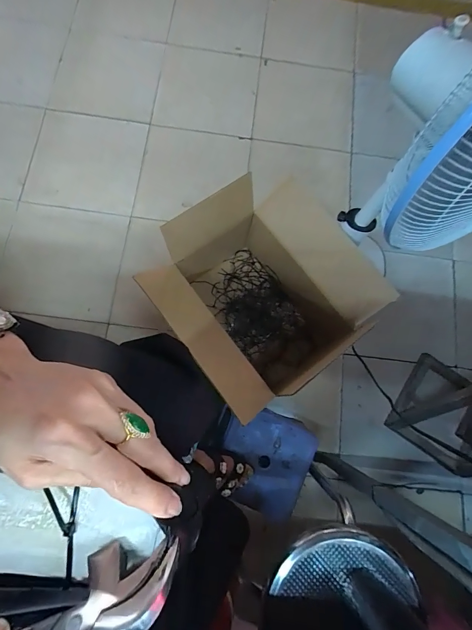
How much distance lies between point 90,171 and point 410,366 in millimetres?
1365

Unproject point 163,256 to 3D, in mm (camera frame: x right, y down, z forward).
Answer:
(-257, -207, 1195)

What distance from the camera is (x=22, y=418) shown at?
0.170 meters

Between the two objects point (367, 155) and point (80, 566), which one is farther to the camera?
point (367, 155)

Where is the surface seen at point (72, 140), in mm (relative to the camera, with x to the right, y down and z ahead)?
(-624, -667, 1286)

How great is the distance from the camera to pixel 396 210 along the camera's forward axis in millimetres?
482

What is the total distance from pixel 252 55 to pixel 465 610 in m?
1.810

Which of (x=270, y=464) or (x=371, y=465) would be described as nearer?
(x=270, y=464)

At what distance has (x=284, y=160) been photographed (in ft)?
4.361

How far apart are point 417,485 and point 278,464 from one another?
55.8 centimetres

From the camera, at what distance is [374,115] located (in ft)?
3.910

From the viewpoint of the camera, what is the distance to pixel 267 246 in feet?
3.519

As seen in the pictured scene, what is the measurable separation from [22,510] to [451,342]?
1290 mm

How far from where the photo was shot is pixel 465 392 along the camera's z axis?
86.2 cm

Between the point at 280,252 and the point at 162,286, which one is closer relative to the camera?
the point at 162,286

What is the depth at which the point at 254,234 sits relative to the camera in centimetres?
108.9

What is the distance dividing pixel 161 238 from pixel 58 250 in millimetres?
370

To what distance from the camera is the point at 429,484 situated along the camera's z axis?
1.064 metres

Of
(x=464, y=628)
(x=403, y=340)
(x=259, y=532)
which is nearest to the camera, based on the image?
(x=464, y=628)

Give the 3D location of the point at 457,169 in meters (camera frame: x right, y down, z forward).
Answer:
(0.263, -0.173, 0.400)

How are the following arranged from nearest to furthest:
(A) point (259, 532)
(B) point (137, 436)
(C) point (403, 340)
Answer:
(B) point (137, 436) → (A) point (259, 532) → (C) point (403, 340)

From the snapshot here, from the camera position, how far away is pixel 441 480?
1065 millimetres

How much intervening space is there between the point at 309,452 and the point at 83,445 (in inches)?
29.74
